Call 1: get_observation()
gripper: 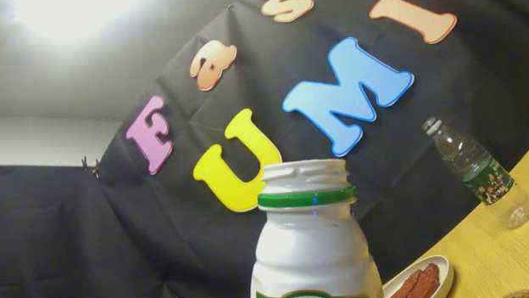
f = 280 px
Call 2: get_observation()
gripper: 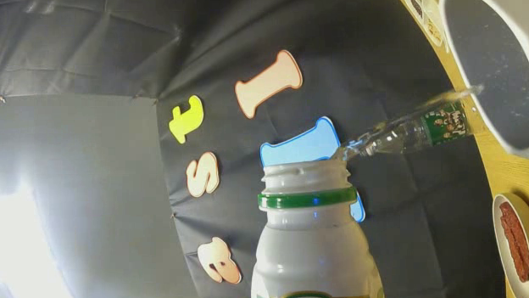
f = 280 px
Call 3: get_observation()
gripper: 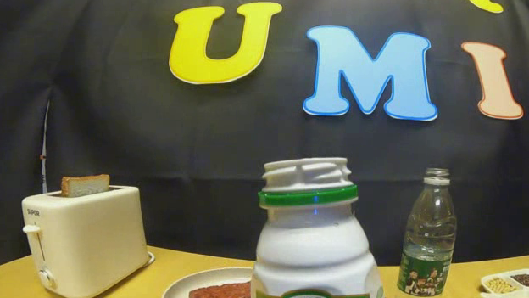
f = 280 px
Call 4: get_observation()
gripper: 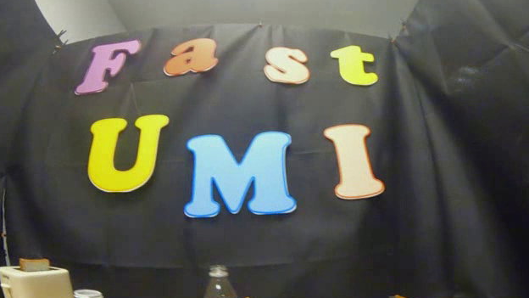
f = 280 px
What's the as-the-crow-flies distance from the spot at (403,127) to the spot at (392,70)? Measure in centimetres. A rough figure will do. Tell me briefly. Best guess: 35 cm.
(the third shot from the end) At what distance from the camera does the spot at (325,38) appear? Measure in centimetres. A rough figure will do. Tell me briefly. Roughly 85 cm from the viewpoint.
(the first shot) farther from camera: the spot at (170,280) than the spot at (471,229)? Yes
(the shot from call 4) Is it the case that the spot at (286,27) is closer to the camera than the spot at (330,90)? No
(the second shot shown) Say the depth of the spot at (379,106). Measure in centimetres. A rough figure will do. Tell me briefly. Maybe 72 cm.
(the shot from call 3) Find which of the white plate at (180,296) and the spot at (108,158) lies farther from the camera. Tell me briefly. Probably the spot at (108,158).
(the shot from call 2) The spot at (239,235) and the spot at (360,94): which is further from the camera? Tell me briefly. The spot at (239,235), it's more distant.
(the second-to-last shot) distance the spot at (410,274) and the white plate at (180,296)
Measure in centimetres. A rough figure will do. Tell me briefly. I get 25 cm.
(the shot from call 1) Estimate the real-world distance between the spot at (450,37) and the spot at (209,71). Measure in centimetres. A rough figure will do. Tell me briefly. They're about 90 cm apart.
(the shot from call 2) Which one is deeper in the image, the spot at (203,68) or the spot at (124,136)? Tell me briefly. Looks like the spot at (124,136).
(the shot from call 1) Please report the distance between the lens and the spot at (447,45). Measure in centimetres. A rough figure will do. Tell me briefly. Around 67 cm.
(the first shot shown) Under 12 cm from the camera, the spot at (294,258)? Yes
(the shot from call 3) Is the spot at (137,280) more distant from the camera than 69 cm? No
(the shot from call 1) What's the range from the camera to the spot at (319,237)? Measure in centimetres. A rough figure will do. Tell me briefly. Estimated at 9 cm.
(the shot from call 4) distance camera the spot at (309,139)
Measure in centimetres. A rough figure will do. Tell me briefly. It's 93 cm away.
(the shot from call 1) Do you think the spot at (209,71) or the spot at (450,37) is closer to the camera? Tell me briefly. Pretty sure it's the spot at (450,37).
